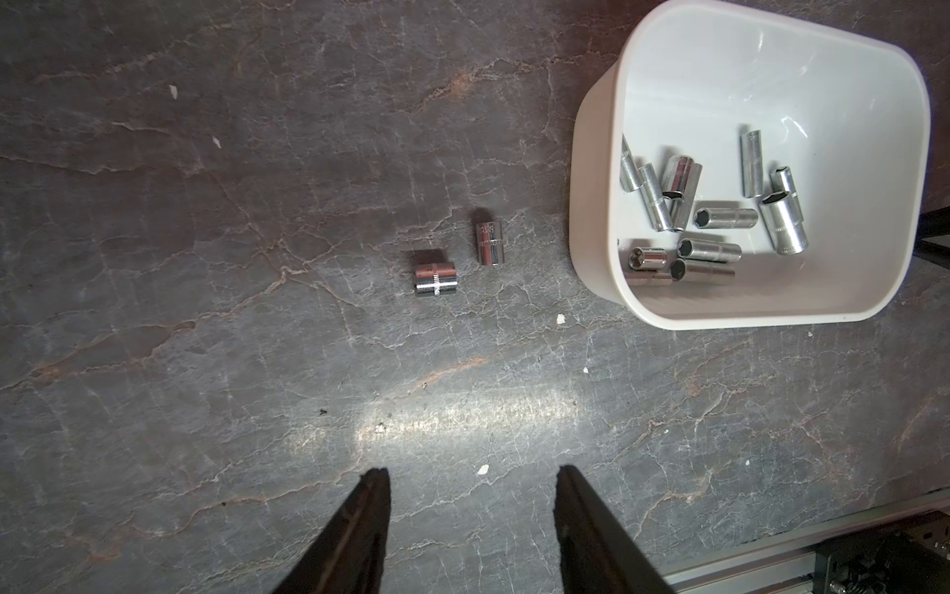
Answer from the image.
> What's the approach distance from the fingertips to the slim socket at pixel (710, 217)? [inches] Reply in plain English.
Along the tool axis, the slim socket at pixel (710, 217) sits beyond the tool tip by 7.4 inches.
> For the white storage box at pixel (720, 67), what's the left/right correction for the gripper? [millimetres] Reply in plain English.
Compared with the fingertips, the white storage box at pixel (720, 67) sits off to the side by 167 millimetres to the right.
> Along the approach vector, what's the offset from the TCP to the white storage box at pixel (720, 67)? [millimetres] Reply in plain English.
Ignoring sideways offset, the white storage box at pixel (720, 67) is ahead of the fingertips along the tool axis by 201 millimetres.
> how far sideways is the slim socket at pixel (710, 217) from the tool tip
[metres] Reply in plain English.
The arm's lateral step to align the jaws with the slim socket at pixel (710, 217) is 0.182 metres to the right.
